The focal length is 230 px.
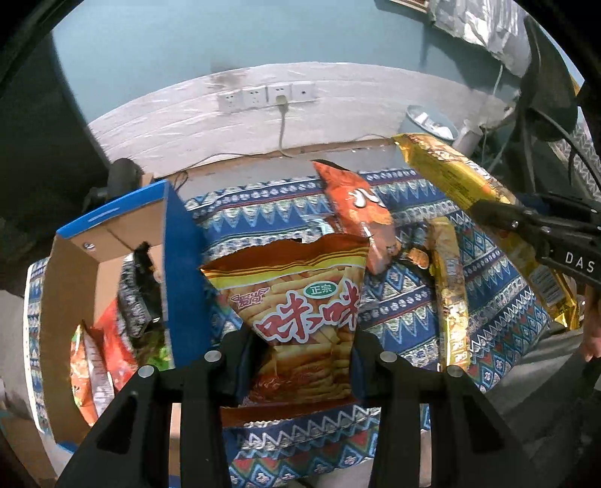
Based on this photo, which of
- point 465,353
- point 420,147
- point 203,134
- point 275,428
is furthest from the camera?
point 203,134

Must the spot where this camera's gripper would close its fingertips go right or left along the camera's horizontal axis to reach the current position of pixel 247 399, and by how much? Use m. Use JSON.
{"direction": "left", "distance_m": 0.021}

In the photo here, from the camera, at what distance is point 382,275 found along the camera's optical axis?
1.010ft

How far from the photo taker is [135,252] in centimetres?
18.4

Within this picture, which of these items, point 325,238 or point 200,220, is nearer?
point 325,238

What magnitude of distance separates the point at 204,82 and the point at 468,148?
1215mm

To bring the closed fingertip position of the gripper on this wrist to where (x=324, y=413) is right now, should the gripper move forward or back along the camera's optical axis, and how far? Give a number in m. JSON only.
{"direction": "forward", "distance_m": 0.079}

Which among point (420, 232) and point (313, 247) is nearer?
point (313, 247)

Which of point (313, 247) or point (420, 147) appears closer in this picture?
point (313, 247)

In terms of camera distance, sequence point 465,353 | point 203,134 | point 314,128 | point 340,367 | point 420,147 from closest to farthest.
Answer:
point 340,367
point 420,147
point 465,353
point 203,134
point 314,128

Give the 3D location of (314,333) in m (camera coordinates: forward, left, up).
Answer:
(0.080, -0.006, -0.029)

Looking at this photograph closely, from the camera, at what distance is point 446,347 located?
22.7 cm

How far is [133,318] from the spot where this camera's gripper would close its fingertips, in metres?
0.137

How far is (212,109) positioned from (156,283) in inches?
28.34

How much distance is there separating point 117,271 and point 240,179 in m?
0.658

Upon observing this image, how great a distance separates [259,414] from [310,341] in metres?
0.047

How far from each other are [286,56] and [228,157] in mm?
469

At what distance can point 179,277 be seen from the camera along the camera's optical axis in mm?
200

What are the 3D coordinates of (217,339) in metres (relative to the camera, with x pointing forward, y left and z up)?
(0.245, 0.096, -0.101)

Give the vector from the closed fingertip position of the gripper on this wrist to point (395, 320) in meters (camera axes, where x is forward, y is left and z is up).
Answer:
(0.147, -0.128, -0.054)

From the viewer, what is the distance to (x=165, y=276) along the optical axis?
0.168m

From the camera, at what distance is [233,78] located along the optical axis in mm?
566

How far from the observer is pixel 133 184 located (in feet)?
2.159

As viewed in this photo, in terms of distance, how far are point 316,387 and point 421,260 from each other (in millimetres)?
267

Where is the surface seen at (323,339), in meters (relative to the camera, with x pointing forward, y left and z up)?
(0.081, -0.009, -0.032)

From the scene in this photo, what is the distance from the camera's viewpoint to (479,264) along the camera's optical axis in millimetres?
321

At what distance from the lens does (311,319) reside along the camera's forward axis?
3.24 inches
